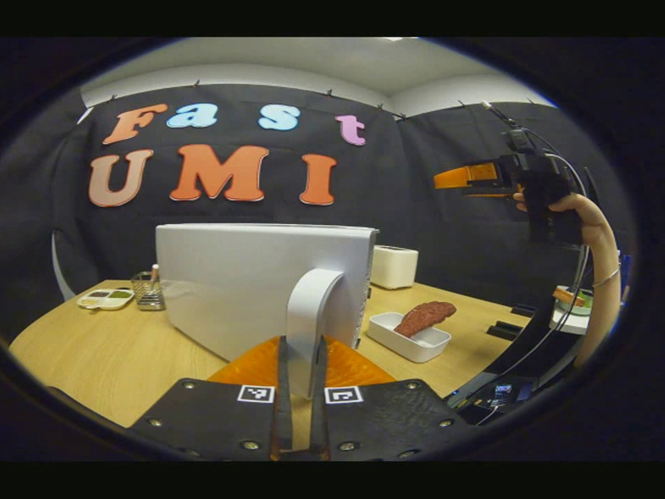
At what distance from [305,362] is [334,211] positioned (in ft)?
3.165

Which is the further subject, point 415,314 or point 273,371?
point 415,314

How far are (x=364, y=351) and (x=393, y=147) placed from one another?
1.289 m

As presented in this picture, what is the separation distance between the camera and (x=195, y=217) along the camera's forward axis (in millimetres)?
751

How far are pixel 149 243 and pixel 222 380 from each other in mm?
911

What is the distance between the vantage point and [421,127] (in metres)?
1.074

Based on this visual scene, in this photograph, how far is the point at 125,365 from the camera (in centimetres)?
18.3

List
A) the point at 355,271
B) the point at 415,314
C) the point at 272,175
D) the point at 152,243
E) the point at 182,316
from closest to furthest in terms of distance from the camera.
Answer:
the point at 355,271 → the point at 182,316 → the point at 415,314 → the point at 152,243 → the point at 272,175

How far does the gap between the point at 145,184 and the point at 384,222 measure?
3.828ft

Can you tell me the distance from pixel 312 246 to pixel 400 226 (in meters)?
1.152

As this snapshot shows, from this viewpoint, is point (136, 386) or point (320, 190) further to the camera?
point (320, 190)

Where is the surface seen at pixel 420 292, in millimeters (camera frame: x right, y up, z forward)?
(286, -152, 657)

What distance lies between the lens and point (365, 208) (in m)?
1.117

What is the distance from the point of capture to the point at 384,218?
116.9cm

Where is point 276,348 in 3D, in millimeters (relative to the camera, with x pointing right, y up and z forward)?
(-30, -66, 114)

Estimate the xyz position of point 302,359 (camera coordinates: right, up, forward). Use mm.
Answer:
(-16, -78, 123)

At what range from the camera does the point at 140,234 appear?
0.643m

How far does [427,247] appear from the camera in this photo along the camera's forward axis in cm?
103.7

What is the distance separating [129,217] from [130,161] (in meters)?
0.290

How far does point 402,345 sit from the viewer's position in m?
0.307

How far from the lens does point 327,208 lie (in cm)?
102.7

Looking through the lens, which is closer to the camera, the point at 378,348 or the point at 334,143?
the point at 378,348

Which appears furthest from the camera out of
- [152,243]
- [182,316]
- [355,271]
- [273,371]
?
[152,243]
